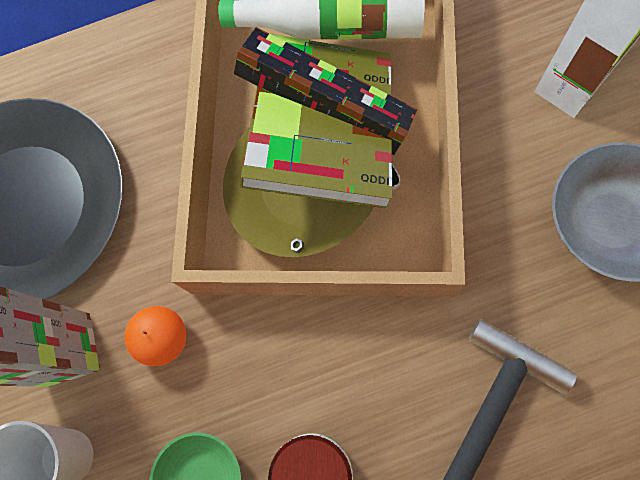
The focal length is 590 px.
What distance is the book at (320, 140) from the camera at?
Around 23.9 in
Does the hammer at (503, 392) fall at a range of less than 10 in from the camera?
No
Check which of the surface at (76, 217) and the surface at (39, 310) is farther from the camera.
The surface at (76, 217)
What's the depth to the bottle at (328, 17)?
Around 25.6 in
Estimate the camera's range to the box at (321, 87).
Around 24.1 in
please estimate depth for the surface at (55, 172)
Around 28.7 in
